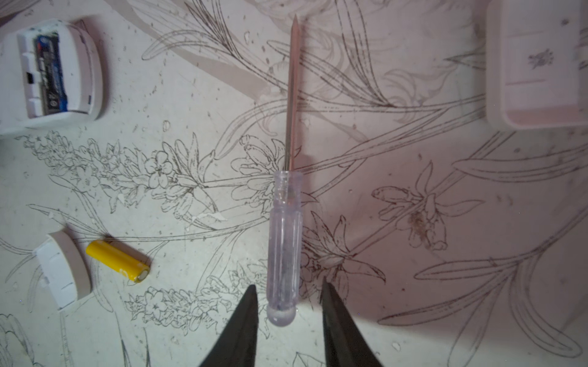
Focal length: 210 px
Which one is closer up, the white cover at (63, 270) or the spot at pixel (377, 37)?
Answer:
the spot at pixel (377, 37)
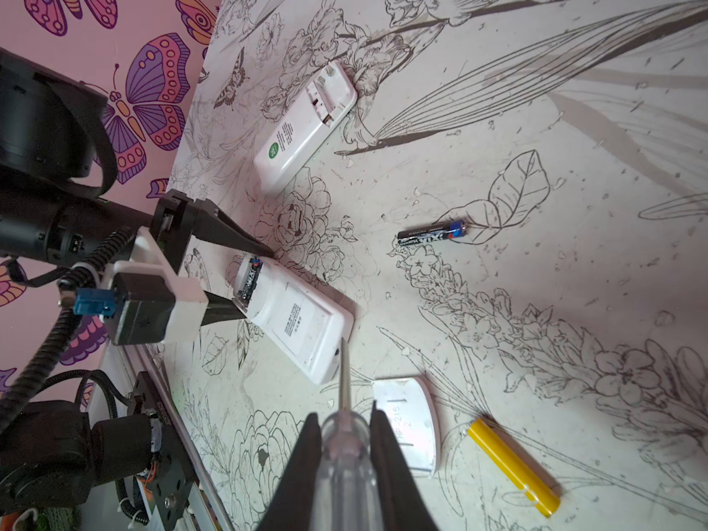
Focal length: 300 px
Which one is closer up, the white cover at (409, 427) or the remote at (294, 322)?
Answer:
the white cover
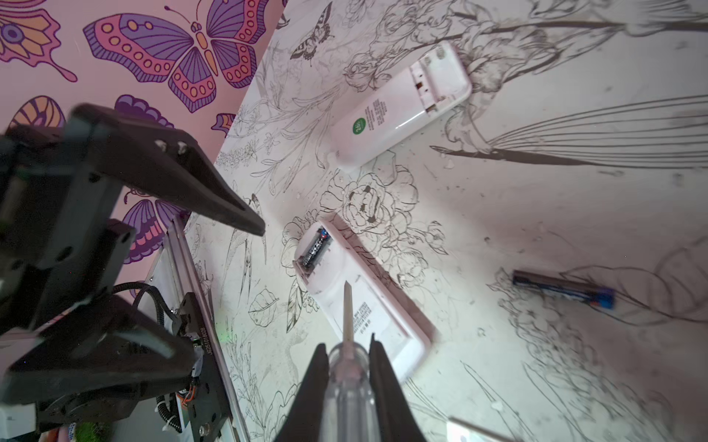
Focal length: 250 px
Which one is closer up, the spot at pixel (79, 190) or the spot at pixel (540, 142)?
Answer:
the spot at pixel (79, 190)
